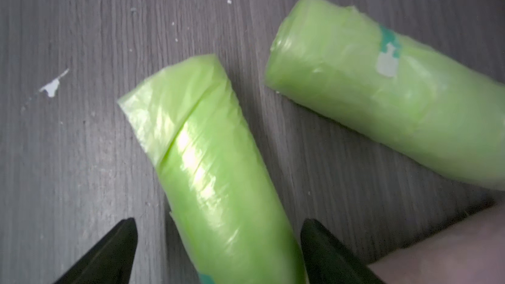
> Please report the left/right offset of the green roll at (210, 156) from the gripper. [m]
Left by 0.006 metres.
> To aim straight at the green roll at (210, 156), how far up or down in the end effector's frame should the gripper travel?
a) down by 0.035 metres
b) up by 0.035 metres
b) up by 0.035 metres
